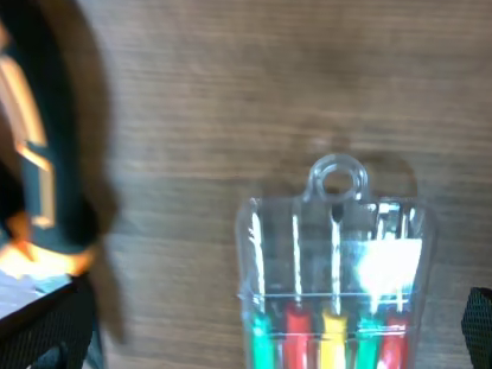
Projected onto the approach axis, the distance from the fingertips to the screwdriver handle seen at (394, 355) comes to 2.1 in.
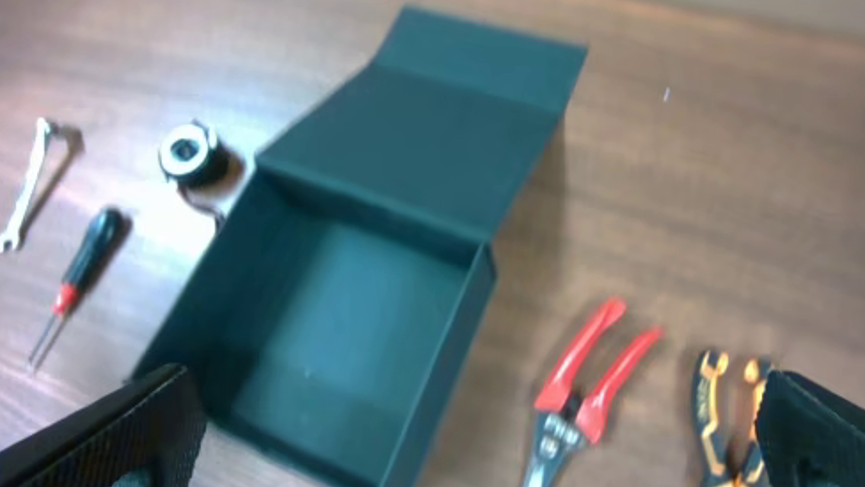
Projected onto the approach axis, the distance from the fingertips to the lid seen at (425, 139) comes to 15.3 in.
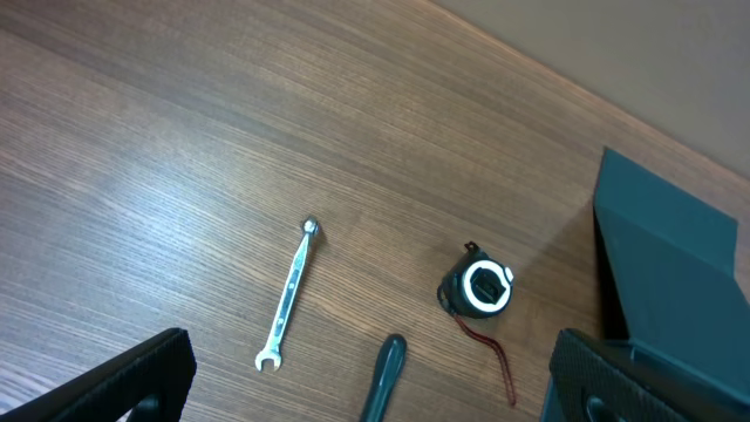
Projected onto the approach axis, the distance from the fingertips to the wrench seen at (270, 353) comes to 6.0 in.
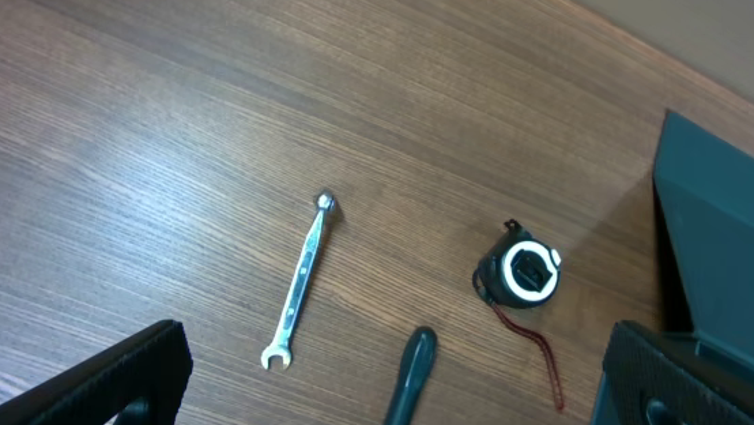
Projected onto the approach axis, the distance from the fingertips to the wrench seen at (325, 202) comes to 8.9 in.
